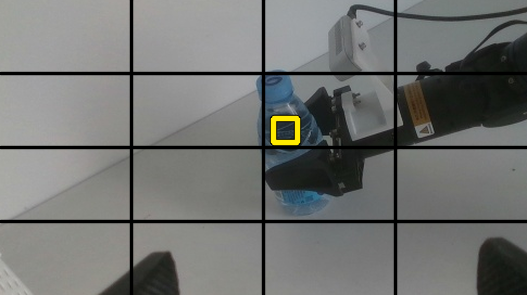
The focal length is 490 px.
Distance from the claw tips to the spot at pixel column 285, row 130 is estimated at 330mm.
